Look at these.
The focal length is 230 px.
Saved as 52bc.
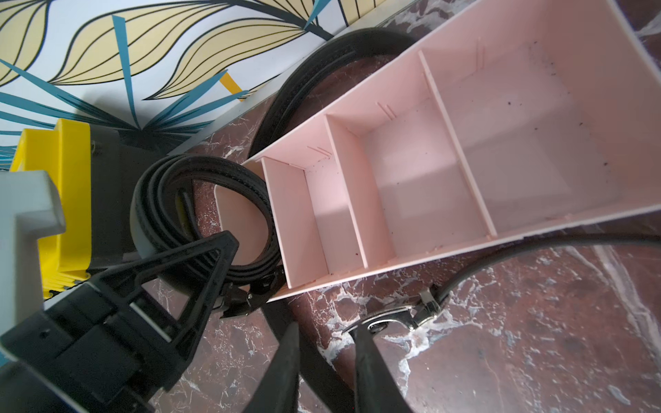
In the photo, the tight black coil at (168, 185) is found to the left of the gripper.
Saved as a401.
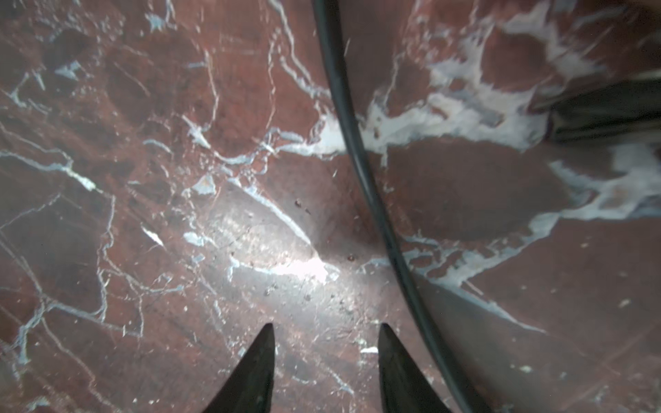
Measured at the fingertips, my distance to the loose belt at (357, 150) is 8 cm.
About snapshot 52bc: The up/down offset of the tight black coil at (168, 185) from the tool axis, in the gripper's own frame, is 2 cm up.
